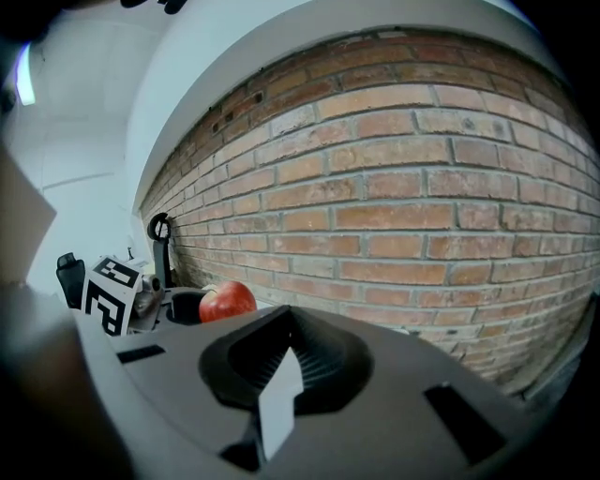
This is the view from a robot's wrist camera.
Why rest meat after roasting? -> Resting lets the juices settle, so less is lost when the meat is cut.
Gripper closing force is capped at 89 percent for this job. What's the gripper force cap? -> The gripper closing force is capped at 89 percent.
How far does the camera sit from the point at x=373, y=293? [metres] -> 0.283 meters
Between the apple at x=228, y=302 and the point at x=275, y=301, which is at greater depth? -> the point at x=275, y=301
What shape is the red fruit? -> Roughly round
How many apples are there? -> Just one
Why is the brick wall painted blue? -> The brick wall isn't blue; its bricks are reddish-orange and tan.
